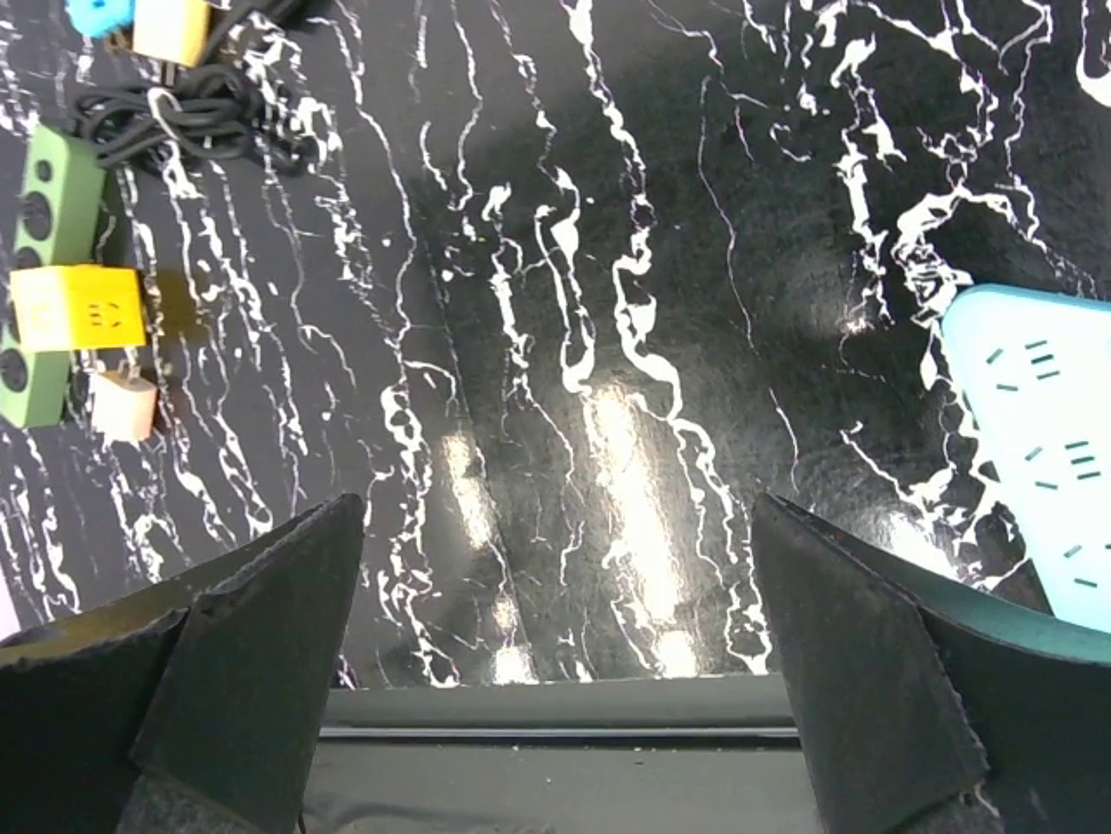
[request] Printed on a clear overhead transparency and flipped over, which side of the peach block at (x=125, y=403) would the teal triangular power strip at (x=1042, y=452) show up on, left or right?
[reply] Left
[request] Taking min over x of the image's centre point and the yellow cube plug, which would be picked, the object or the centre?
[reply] The object
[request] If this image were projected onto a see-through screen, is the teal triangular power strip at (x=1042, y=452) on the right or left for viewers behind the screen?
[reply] Left
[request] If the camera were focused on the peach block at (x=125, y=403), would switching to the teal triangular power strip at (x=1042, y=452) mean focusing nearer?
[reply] Yes
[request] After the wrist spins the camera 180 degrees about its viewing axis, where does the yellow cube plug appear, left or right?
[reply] Right
